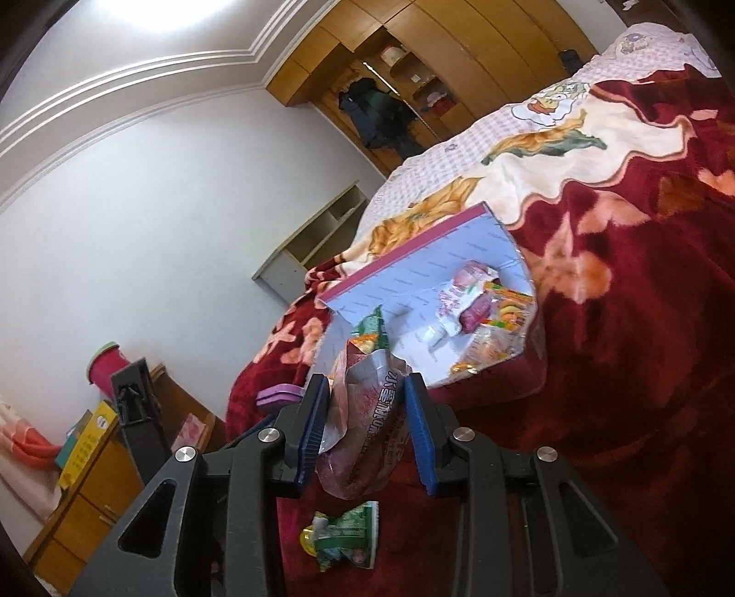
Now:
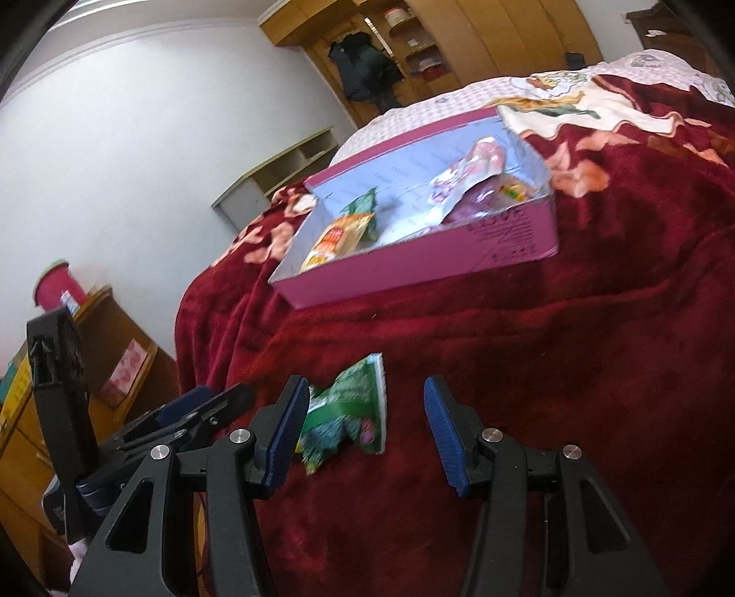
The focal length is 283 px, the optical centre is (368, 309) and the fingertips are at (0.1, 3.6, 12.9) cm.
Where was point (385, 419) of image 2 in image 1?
[375, 548]
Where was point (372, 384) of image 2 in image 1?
[368, 524]
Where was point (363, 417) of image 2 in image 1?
[356, 548]
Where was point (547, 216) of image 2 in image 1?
[526, 365]
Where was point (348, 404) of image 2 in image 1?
[347, 538]
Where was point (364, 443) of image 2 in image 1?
[356, 562]
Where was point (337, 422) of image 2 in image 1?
[337, 549]
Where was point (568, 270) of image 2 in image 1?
[552, 415]
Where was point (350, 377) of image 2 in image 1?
[351, 519]
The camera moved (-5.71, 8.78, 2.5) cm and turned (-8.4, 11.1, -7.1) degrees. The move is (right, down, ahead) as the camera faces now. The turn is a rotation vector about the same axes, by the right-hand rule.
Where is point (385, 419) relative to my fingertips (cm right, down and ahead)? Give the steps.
In image 1: (375, 548)
Lens distortion: too large to triangulate
Depth ≈ 15.1 cm
Right of the camera ≈ 0.9 cm
Down from the camera ≈ 6.2 cm
From the fingertips = (right, down, depth) - fingertips = (0.9, 6.2, 15.1) - (0.1, 3.6, 12.9) = (0.8, 2.6, 2.2) cm
Between the fingers? no
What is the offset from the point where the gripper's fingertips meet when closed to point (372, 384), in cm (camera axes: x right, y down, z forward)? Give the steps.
In image 1: (368, 524)
Lens distortion: too large to triangulate
Depth ≈ 15.8 cm
Right of the camera = (x - centre x) × depth / focal length = (372 - 368) × 15.8 / 283 = 0.2 cm
Down from the camera = (y - centre y) × depth / focal length = (384 - 309) × 15.8 / 283 = 4.2 cm
From the fingertips = (right, down, depth) - fingertips = (0.2, 4.2, 15.8) - (0.1, 3.6, 12.9) = (0.1, 0.6, 2.9) cm
Between the fingers? no
